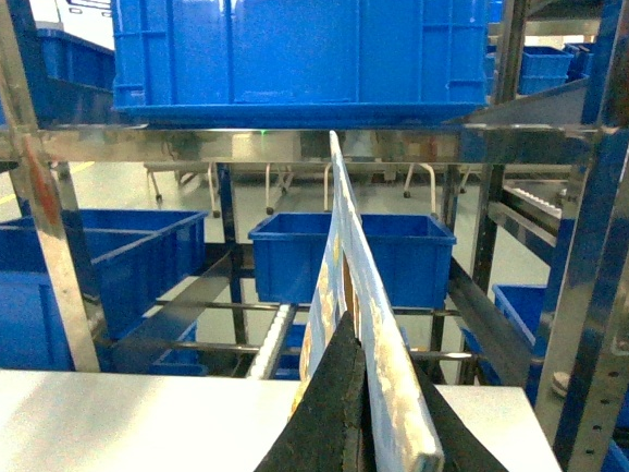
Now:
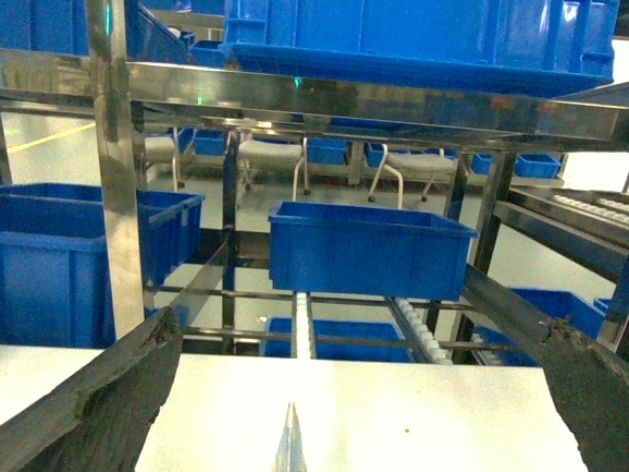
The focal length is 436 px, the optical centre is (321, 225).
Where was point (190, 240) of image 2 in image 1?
[194, 255]
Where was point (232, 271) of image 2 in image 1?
[238, 282]
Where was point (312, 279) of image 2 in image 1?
[295, 291]
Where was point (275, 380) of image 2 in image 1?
[206, 399]
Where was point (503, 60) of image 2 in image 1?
[366, 97]
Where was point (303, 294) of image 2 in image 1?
[285, 307]
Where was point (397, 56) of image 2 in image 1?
[263, 104]
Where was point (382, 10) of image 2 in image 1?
[247, 62]
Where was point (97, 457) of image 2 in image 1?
on the gripper
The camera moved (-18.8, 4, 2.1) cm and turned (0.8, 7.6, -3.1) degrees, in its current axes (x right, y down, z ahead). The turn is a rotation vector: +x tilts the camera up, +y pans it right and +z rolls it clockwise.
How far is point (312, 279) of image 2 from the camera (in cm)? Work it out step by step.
Same point in image 1: (295, 291)
Lens distortion: small
Corrected for the turn = (295, 291) rotated by (-0.8, -7.6, 3.1) degrees = (232, 295)
Shift in x = 232 - 312 = -80 px
Pixels from centre = 232 - 321 = -89 px
Depth = (focal length · move right - pixels from centre · move ahead) / shift = (436 · (-18.8) - (-89) · 2.1) / (-80) = (-8196.8 - (-186.9)) / (-80) = -8009.9 / (-80) = 100.1 cm
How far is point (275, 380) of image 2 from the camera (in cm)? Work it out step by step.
Same point in image 1: (206, 399)
Lens distortion: small
Corrected for the turn = (206, 399) rotated by (-0.8, -7.6, 3.1) degrees = (131, 406)
Shift in x = 131 - 275 = -144 px
Pixels from centre = 131 - 321 = -190 px
Depth = (focal length · move right - pixels from centre · move ahead) / shift = (436 · (-18.8) - (-190) · 2.1) / (-144) = (-8196.8 - (-399)) / (-144) = -7797.8 / (-144) = 54.2 cm
